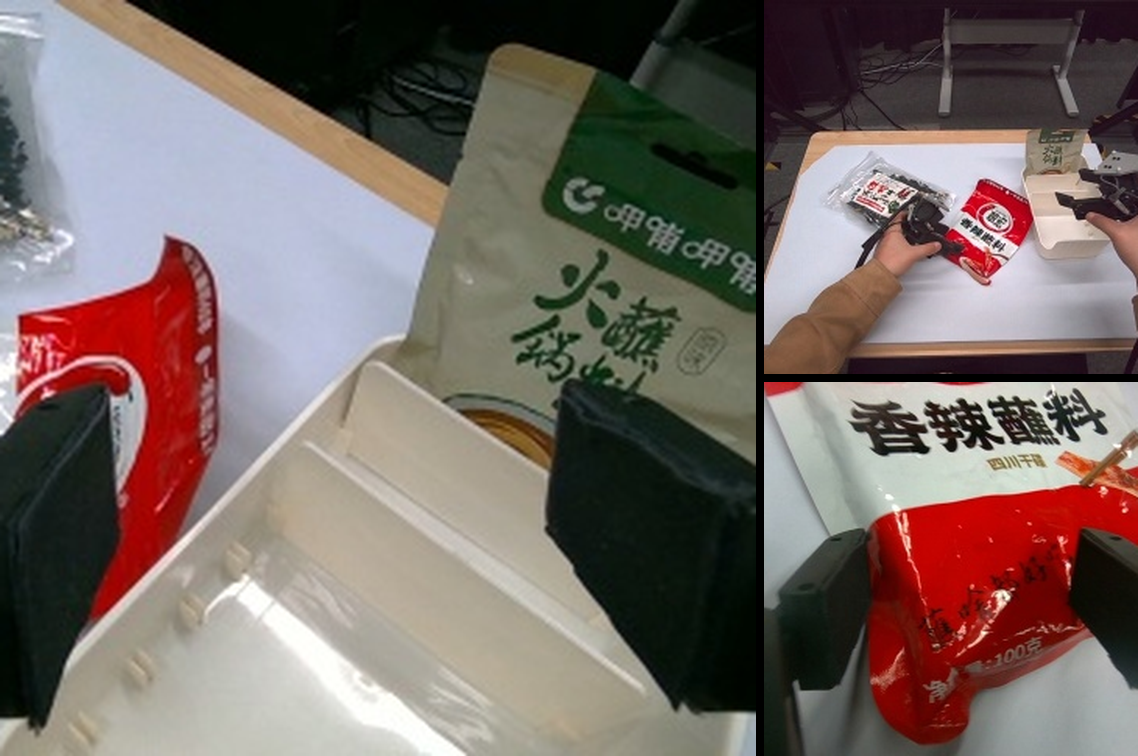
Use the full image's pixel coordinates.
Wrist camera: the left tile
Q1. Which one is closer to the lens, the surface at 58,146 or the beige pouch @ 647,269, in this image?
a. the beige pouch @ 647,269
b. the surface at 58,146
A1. a.

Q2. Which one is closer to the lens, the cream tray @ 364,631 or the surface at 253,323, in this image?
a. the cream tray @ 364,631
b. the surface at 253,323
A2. a.

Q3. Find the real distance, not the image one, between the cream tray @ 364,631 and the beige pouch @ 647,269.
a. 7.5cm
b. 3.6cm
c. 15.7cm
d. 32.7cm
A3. c.

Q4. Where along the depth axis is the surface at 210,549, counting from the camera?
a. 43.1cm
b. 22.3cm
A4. b.

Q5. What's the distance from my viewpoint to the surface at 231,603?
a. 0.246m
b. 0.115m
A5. a.

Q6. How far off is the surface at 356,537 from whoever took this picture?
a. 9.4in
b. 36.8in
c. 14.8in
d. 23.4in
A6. a.

